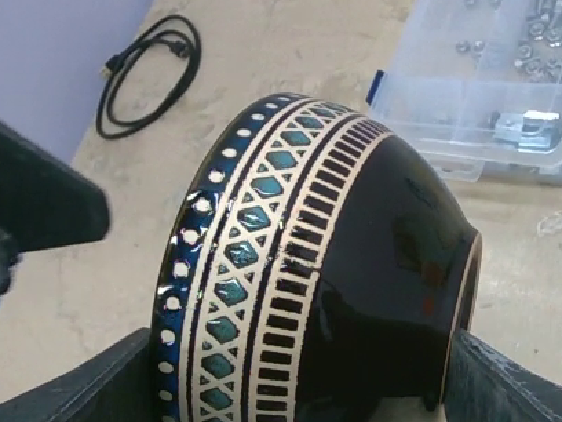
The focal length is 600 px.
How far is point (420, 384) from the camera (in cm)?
13.2
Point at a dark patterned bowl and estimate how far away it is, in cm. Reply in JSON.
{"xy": [316, 290], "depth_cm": 12.1}
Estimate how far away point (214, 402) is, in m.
0.12
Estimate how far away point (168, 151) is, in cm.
59.1
